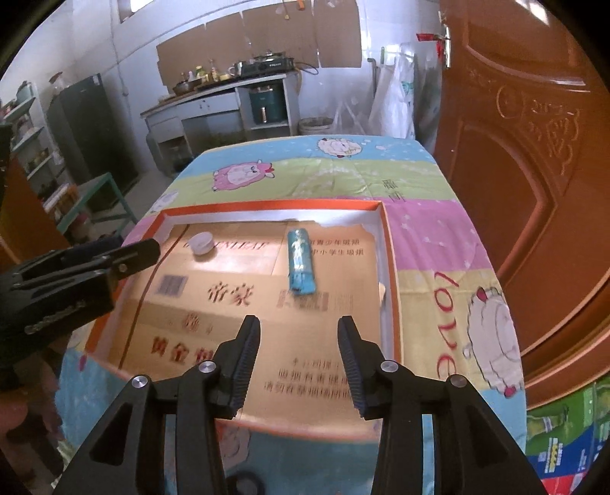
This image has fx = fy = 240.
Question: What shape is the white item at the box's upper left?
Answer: Round

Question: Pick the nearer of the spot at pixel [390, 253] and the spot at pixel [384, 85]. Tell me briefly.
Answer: It's the spot at pixel [390, 253].

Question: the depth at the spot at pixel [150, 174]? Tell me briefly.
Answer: It's roughly 2.166 meters from the lens.

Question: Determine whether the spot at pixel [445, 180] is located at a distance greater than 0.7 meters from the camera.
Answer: no

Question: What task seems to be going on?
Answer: Picking up or sorting small items

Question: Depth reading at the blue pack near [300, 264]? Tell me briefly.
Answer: Roughly 0.219 meters from the viewpoint.

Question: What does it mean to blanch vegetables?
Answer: Boil briefly, then cool in ice water

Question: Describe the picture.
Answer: A black gripper reaches over a table with a colorful cartoon tablecloth, where a shallow box lined with cardboard holds a blue packet and a small white round object, with a kitchen counter and a wooden door behind.

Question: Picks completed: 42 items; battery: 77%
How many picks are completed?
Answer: 42 items

